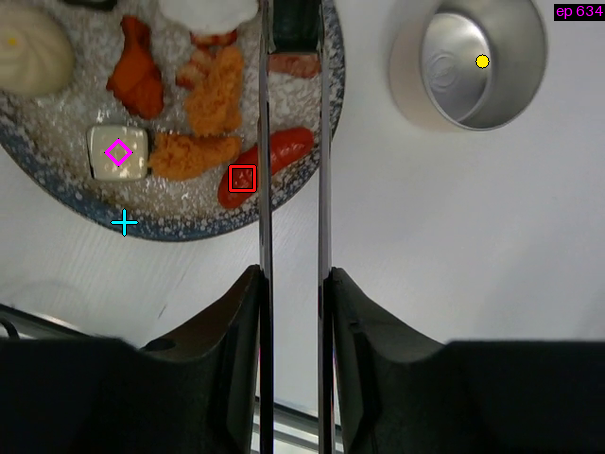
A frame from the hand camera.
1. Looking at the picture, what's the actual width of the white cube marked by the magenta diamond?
about 4.3 centimetres
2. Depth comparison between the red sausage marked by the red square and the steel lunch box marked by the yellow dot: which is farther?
the steel lunch box
